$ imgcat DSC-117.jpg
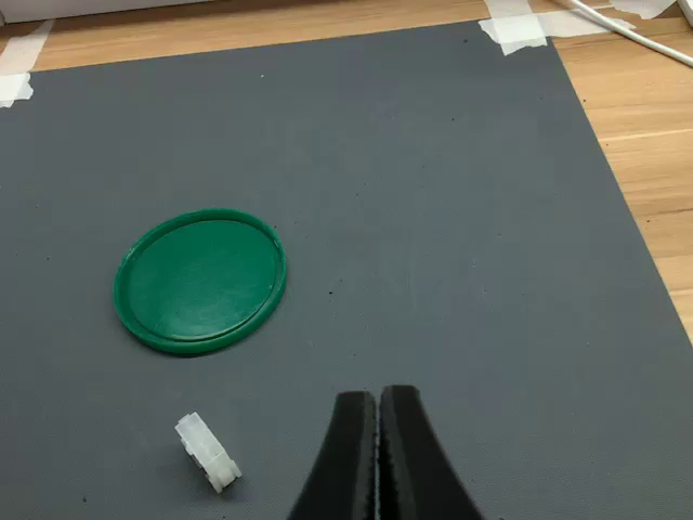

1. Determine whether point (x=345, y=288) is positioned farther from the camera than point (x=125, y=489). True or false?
True
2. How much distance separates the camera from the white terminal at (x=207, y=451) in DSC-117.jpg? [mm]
I'd estimate 257 millimeters.
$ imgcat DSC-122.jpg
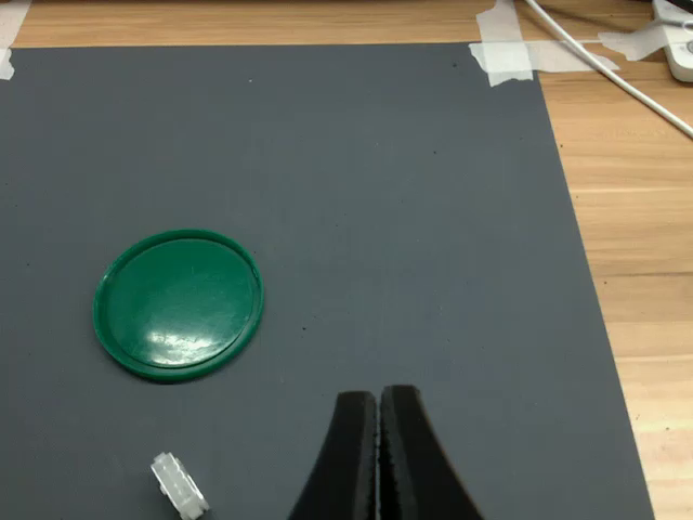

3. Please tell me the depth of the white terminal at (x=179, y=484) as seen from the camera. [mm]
About 279 millimeters from the camera.
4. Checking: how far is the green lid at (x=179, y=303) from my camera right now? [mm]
About 343 millimeters.
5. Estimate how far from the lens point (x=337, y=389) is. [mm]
I'd say 319 millimeters.
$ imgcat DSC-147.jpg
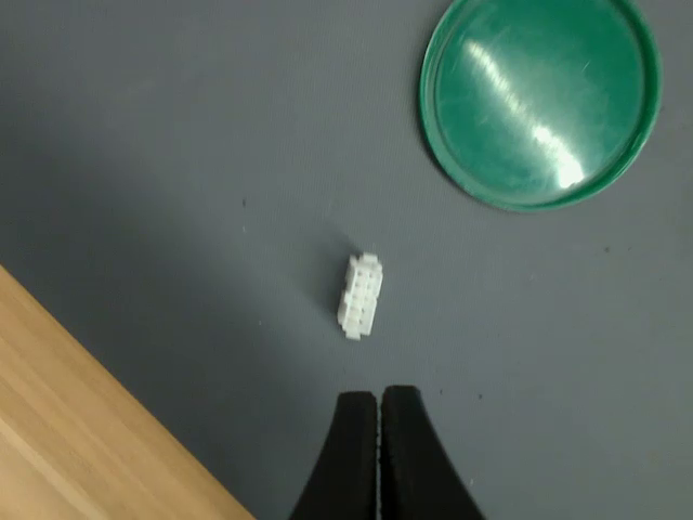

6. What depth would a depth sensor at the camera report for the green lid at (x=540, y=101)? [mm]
I'd estimate 237 millimeters.
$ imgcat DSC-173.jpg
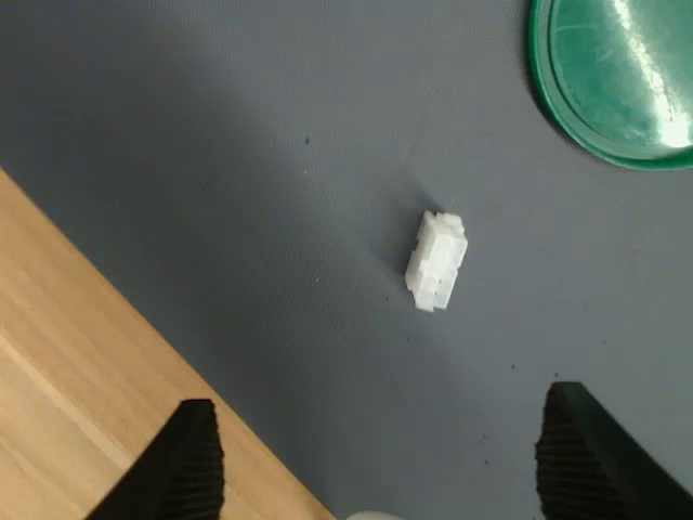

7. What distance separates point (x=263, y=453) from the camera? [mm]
Point (x=263, y=453) sits about 236 millimeters away.
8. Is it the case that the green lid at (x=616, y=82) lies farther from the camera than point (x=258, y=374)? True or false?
False
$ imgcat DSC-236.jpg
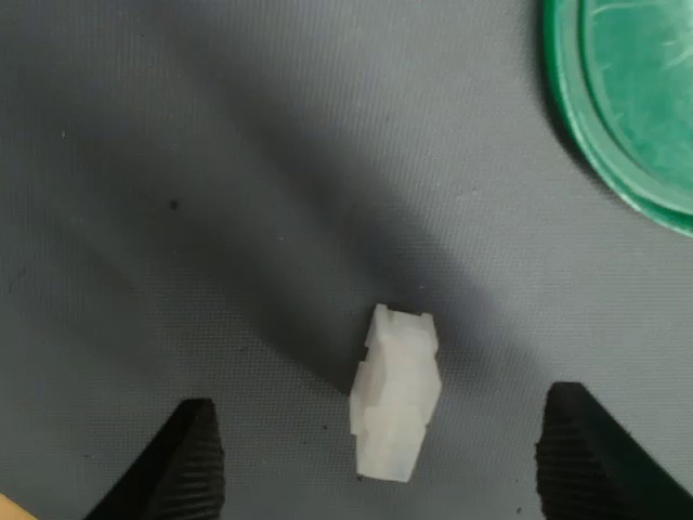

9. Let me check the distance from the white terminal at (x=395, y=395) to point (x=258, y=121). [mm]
Straight line: 54 millimeters.
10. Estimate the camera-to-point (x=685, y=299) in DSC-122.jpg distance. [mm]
Estimated at 345 millimeters.
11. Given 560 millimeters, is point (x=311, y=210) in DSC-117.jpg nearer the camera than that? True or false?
True
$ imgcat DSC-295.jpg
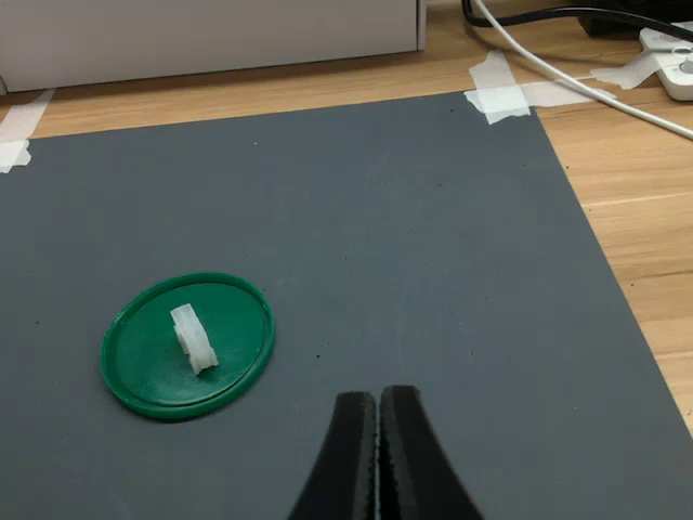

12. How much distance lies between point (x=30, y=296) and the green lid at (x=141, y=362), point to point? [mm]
roughly 93 millimeters
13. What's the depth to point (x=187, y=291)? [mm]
Point (x=187, y=291) sits about 357 millimeters away.
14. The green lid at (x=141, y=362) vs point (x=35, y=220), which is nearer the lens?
It's the green lid at (x=141, y=362).
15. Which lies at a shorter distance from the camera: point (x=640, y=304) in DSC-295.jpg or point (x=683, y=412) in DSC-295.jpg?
Point (x=683, y=412) in DSC-295.jpg is closer.
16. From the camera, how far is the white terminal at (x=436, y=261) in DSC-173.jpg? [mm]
About 197 millimeters from the camera.
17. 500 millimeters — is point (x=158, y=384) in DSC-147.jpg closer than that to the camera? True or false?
True
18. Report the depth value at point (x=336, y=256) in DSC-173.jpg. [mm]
Looks like 217 millimeters.
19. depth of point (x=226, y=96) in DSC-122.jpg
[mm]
Around 430 millimeters.
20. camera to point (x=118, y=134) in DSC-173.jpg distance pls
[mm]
206 millimeters from the camera.
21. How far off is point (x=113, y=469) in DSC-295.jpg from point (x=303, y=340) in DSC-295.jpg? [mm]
Approximately 103 millimeters.
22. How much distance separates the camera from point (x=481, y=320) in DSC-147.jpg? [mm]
250 millimeters from the camera.
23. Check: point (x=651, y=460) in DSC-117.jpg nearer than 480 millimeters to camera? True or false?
True
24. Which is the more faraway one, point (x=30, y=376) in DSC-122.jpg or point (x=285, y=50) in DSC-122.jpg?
I think point (x=285, y=50) in DSC-122.jpg.
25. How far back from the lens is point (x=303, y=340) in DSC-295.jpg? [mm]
329 millimeters, roughly.
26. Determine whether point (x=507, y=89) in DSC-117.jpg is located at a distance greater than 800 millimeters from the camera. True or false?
False
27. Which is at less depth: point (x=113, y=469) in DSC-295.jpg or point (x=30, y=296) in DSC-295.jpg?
Pretty sure it's point (x=113, y=469) in DSC-295.jpg.
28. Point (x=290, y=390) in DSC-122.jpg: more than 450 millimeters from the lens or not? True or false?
False
